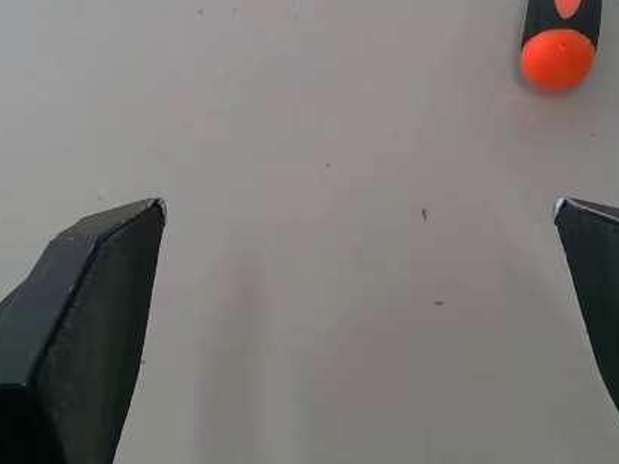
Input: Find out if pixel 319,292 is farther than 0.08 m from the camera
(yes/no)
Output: yes
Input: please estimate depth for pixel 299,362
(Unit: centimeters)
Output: The depth is 16.2 cm.
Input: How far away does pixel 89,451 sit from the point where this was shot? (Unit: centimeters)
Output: Approximately 7.1 cm.
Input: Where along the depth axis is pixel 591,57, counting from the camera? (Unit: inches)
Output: I'd say 6.7 in.
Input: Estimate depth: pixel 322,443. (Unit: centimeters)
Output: I'd say 15.2 cm.
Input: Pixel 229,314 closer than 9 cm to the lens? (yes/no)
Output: no
